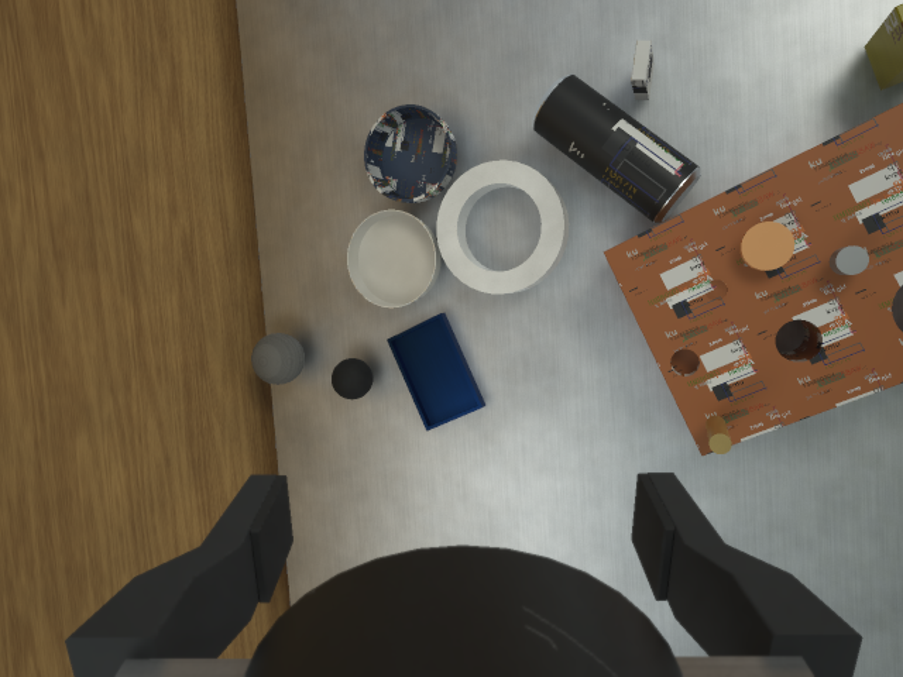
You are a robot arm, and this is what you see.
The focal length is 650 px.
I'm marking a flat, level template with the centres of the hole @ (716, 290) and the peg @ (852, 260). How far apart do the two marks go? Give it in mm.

83

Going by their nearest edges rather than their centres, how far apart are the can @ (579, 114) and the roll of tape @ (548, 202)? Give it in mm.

24

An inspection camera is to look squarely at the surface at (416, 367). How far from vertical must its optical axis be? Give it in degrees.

1

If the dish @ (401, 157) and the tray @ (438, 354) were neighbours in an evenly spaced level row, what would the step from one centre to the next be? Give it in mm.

200

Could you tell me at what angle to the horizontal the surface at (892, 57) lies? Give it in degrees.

90

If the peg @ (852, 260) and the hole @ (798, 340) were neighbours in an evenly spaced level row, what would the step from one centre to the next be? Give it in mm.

61

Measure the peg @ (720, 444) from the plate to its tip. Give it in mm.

60

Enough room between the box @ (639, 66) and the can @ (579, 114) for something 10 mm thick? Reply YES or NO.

YES

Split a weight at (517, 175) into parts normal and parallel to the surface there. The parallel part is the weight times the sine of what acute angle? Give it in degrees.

0

